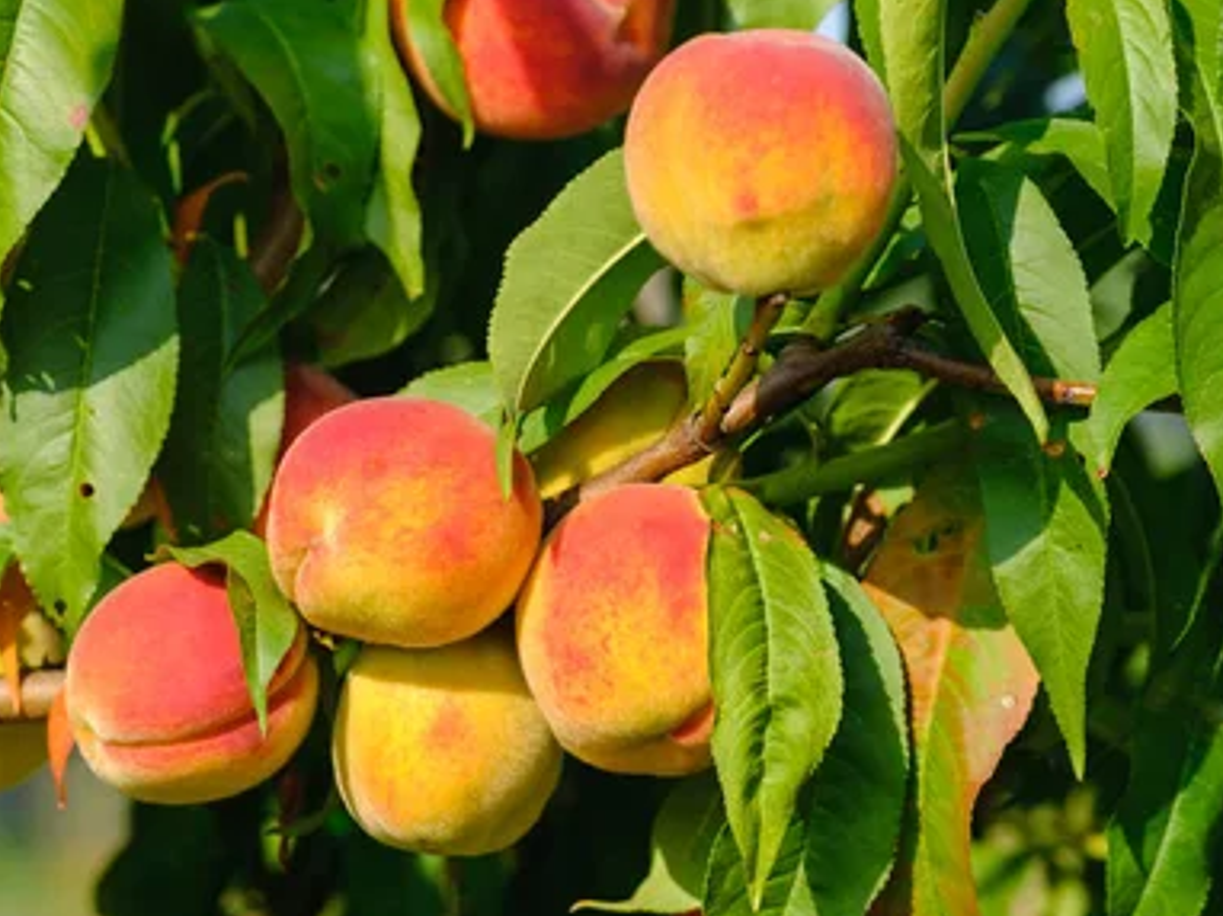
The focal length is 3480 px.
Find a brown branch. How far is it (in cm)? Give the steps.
Location: (805, 379)
Opposite edges: (581, 488), (1093, 385)
Size in the image = √((1093 - 581)² + (488 - 385)²) = 522 px
Physical size ≈ 12.1 cm
Distance = focal length · physical size / size in the image = 3480 · 12.1 / 522 = 80.7 cm
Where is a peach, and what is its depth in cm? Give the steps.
Location: (625, 632)
Opposite edges: (622, 488), (625, 773)
Size in the image = √((625 - 622)² + (773 - 488)²) = 285 px
Physical size ≈ 6.7 cm
Distance = focal length · physical size / size in the image = 3480 · 6.7 / 285 = 81.8 cm
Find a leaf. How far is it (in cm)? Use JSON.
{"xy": [949, 735], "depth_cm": 82.5}
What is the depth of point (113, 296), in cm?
90.0
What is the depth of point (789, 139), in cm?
77.7
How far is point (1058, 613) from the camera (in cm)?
80.1
